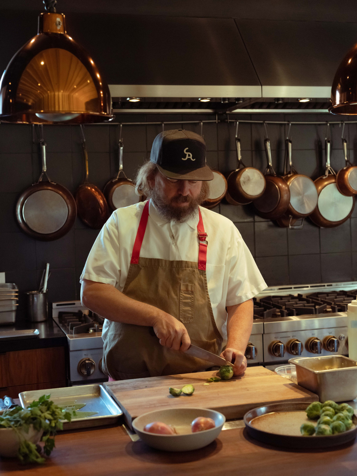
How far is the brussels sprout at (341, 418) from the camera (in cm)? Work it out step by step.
Opposite edges: (332, 417), (349, 419)
Actual size ≈ 3.7 cm
Size in pixels = √((349 - 332)² + (419 - 417)²) = 17 px
Focal length ≈ 500 px
Depth = focal length · actual size / size in pixels = 500 · 3.7 / 17 = 108.8 cm
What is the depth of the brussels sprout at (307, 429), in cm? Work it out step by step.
Opposite edges: (300, 429), (315, 429)
Actual size ≈ 3.2 cm
Size in pixels = 315 - 300 = 15 px
Depth = focal length · actual size / size in pixels = 500 · 3.2 / 15 = 106.7 cm
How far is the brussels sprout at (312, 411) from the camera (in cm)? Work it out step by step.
Opposite edges: (314, 401), (314, 419)
Actual size ≈ 4.2 cm
Size in pixels = 419 - 401 = 18 px
Depth = focal length · actual size / size in pixels = 500 · 4.2 / 18 = 116.7 cm
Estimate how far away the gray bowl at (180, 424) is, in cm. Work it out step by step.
Opposite edges: (132, 426), (223, 426)
Actual size ≈ 19.3 cm
Size in pixels = 223 - 132 = 91 px
Depth = focal length · actual size / size in pixels = 500 · 19.3 / 91 = 106.0 cm
